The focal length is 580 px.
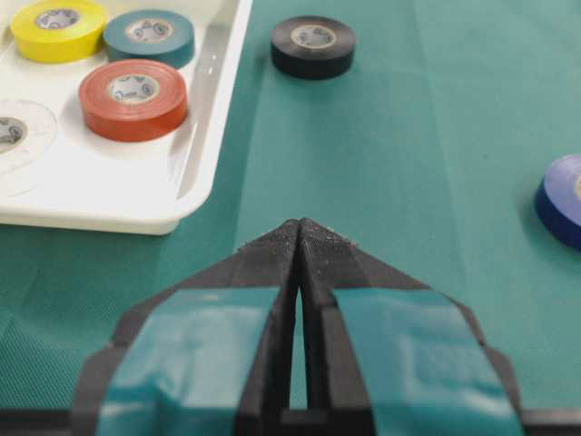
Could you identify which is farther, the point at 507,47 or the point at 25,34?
the point at 507,47

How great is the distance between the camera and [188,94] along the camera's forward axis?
385 mm

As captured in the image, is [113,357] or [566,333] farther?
[566,333]

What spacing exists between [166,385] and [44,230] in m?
0.256

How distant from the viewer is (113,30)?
0.402 metres

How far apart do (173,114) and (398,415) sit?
30.4cm

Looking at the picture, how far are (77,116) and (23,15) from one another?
10.8 cm

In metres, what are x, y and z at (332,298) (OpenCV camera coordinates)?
(0.008, 0.013, 0.091)

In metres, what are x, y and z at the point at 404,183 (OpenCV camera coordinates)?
(0.073, -0.018, 0.339)

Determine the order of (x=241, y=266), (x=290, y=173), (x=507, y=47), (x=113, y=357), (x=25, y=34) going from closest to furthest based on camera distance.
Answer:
(x=113, y=357), (x=241, y=266), (x=290, y=173), (x=25, y=34), (x=507, y=47)

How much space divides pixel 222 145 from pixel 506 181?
0.567 feet

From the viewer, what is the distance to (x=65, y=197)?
316 mm

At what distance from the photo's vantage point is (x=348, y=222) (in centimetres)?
31.6

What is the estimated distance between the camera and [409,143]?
0.366 metres

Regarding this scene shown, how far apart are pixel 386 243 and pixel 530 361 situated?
0.089 m

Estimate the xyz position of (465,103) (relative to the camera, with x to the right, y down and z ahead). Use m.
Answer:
(0.128, -0.077, 0.399)

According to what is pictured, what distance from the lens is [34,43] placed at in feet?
1.268

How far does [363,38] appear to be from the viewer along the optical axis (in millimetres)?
451

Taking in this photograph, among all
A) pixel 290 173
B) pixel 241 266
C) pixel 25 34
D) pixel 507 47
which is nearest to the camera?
pixel 241 266

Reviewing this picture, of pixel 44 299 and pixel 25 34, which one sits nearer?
pixel 44 299

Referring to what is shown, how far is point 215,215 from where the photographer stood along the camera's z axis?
0.313 m

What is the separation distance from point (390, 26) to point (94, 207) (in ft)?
0.984

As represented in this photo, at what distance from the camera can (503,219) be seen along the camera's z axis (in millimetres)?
325
